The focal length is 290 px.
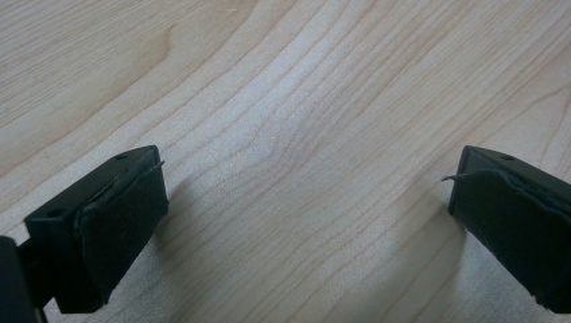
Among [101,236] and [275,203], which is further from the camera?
[275,203]

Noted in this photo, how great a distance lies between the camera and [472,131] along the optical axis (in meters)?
0.108

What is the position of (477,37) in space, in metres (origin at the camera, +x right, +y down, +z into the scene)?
(0.084, -0.055, 0.127)

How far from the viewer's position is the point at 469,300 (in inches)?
3.35

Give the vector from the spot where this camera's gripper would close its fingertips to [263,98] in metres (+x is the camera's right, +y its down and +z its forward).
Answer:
(-0.018, -0.026, 0.001)

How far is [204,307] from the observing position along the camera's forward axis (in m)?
0.084

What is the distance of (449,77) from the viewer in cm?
11.8

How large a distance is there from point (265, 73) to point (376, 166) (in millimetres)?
56

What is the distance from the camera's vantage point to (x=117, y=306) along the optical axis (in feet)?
0.274

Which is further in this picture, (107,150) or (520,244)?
(107,150)

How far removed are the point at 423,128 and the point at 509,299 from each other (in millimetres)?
60

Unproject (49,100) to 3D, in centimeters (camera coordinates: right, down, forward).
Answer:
(-9.1, -2.4, 11.1)

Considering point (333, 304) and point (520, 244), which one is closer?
point (520, 244)

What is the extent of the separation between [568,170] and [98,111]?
0.563 feet

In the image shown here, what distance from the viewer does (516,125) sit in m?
0.109

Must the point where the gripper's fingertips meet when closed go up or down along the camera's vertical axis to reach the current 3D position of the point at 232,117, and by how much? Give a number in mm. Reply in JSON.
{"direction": "up", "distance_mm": 18}

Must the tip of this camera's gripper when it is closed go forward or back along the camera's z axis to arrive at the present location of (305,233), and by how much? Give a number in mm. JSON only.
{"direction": "back", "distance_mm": 19}

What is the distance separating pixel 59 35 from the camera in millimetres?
124

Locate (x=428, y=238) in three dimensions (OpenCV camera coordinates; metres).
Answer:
(0.045, 0.024, 0.092)

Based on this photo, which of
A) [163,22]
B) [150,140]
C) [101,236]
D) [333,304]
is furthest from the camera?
[163,22]

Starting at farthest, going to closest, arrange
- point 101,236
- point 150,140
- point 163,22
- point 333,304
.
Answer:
point 163,22
point 150,140
point 333,304
point 101,236

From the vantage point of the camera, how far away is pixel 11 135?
0.105 m

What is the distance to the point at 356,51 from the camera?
12.2 cm

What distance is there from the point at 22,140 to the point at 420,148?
143 mm

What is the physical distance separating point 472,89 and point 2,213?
0.568 ft

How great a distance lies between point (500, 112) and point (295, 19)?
0.092 metres

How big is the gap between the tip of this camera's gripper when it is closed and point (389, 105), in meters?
0.038
